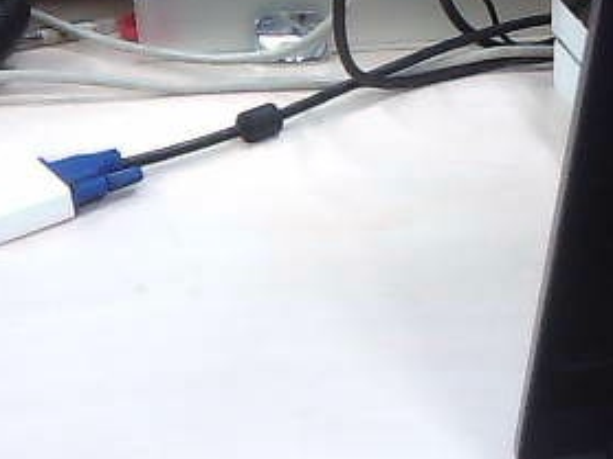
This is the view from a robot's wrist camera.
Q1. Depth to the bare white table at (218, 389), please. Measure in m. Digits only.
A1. 0.342

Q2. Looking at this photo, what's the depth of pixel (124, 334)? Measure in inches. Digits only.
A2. 14.5

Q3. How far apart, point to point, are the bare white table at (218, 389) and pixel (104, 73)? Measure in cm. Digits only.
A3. 27.5

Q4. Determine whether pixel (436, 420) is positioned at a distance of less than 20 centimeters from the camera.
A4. no

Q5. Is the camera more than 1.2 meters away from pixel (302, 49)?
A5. no

